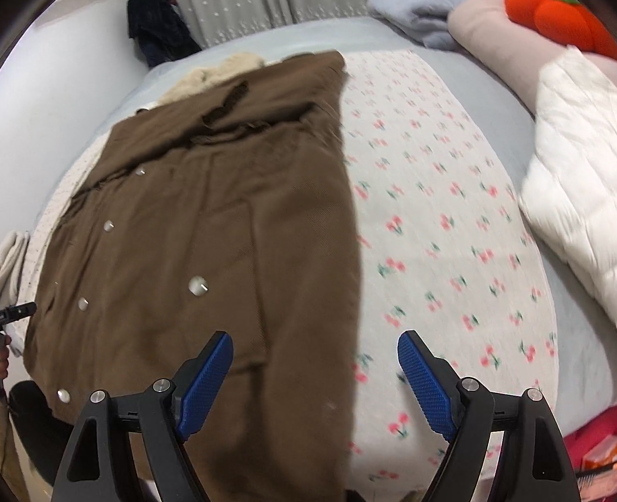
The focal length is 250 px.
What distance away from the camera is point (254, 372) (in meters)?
0.15

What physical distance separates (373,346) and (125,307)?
0.22 metres

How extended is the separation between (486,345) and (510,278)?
64 mm

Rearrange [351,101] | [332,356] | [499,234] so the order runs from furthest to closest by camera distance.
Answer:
[351,101] > [499,234] > [332,356]

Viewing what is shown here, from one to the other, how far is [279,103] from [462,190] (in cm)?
25.8

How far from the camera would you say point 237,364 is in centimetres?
15.1

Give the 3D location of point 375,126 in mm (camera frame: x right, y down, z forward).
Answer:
(85, -164, 293)

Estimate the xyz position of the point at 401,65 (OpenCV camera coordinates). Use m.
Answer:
(0.196, -0.408, 0.413)

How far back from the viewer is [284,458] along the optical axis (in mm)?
112

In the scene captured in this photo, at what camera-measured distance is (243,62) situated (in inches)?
17.37

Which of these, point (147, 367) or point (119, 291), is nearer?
point (147, 367)

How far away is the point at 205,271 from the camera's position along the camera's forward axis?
19.9cm

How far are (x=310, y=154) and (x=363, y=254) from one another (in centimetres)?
10.1

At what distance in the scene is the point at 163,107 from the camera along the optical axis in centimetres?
43.3

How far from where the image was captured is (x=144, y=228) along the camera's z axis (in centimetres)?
24.4

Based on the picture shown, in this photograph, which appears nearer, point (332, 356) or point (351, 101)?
point (332, 356)

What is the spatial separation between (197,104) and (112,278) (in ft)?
1.13

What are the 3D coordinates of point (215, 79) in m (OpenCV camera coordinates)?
(-0.205, -0.376, 0.430)

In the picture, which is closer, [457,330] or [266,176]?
[457,330]

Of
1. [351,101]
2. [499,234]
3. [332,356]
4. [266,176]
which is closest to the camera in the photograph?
[332,356]

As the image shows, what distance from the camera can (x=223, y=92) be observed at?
1.184ft

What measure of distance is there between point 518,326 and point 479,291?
47mm

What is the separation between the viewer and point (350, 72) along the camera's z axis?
0.41m
